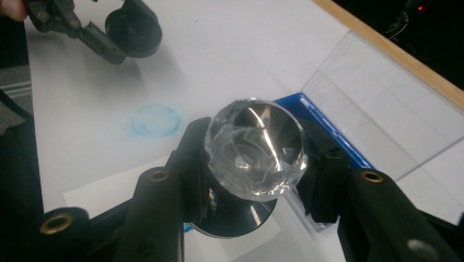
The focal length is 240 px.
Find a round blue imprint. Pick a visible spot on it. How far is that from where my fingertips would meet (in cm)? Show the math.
Where the fingertips would meet: pixel (250, 144), depth ≈ 11.2 cm
Round blue imprint: pixel (155, 119), depth ≈ 25.0 cm
Forward = object depth − fingertip depth = 25.0 − 11.2 = 13.8 cm
Right of the fingertips ≈ -8.8 cm
Down from the fingertips ≈ -1.8 cm
Total distance = √(forward² + right² + down²) = √(13.8² + (-8.8)² + (-1.8)²) = 16.5 cm
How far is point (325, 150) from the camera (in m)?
0.079
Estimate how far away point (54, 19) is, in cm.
20.8
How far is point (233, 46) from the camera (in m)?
0.351
